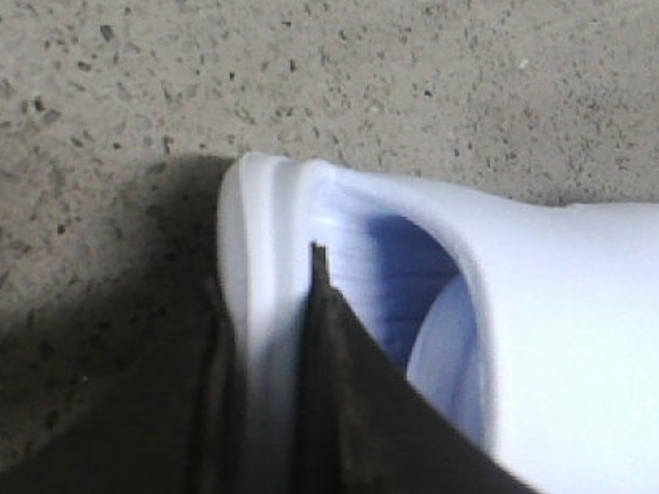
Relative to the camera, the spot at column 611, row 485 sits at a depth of 168 millimeters.
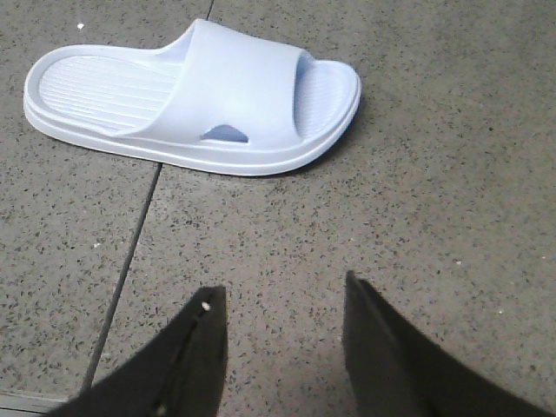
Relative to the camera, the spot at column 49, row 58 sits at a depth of 315 millimeters.
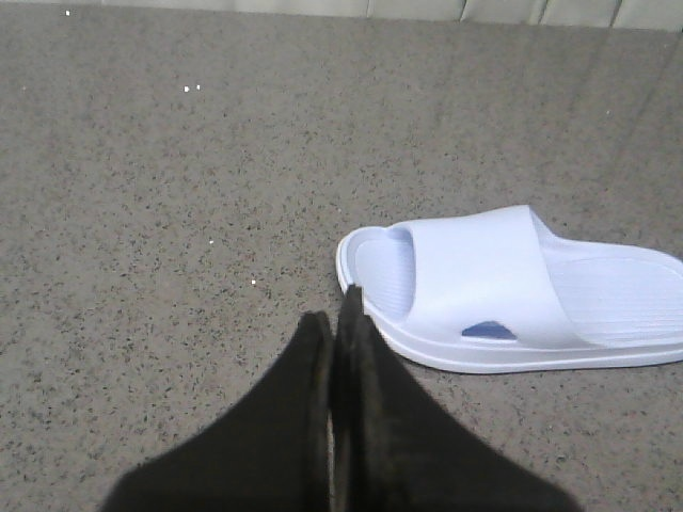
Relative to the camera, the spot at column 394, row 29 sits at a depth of 633 millimeters.
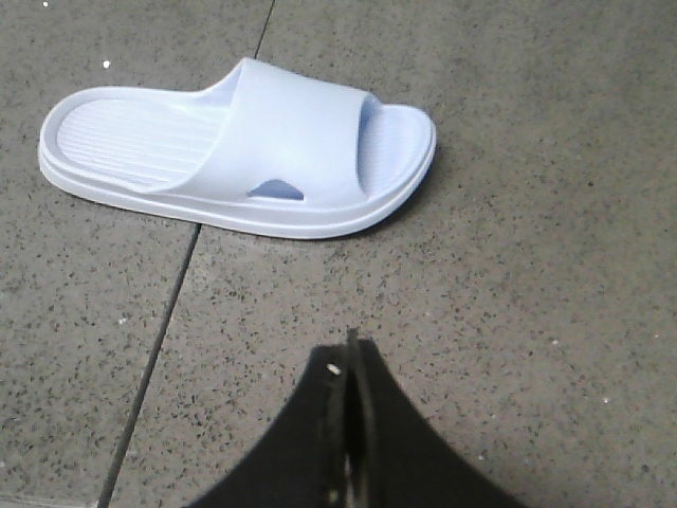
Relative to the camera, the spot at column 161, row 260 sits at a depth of 295 millimeters.
